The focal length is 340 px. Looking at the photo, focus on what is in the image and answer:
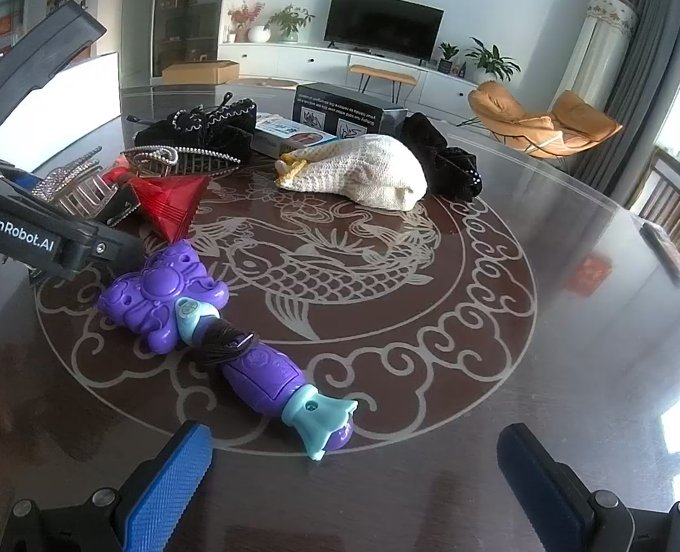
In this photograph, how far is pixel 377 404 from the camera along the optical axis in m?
0.128

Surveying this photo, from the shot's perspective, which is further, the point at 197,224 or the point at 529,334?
the point at 197,224

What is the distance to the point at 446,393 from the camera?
0.447ft

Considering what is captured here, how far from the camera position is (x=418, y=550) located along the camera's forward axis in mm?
86

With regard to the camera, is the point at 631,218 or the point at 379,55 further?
the point at 379,55

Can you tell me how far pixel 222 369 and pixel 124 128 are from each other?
1.219ft

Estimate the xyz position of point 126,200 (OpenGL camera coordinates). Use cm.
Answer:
(-9.8, 3.9, -13.3)

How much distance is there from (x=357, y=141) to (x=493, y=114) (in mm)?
1777

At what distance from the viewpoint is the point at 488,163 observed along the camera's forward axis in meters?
0.379

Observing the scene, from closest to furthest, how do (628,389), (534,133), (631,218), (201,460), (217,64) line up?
1. (201,460)
2. (628,389)
3. (631,218)
4. (534,133)
5. (217,64)

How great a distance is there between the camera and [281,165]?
22.4cm

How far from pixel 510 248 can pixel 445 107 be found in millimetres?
2544

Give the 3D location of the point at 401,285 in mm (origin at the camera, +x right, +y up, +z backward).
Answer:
(33, -5, -182)

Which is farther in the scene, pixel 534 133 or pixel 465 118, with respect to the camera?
pixel 465 118

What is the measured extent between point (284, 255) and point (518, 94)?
2906 mm

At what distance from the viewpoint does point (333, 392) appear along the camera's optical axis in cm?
13.0

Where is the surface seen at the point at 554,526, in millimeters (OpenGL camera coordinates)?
(55, -61, -55)

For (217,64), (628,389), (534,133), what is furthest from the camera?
(217,64)

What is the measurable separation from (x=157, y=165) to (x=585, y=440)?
0.309m

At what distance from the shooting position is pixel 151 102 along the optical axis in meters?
0.412

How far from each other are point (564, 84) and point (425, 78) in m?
1.107

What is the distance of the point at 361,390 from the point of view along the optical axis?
0.132 meters

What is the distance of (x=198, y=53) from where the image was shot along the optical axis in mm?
2402
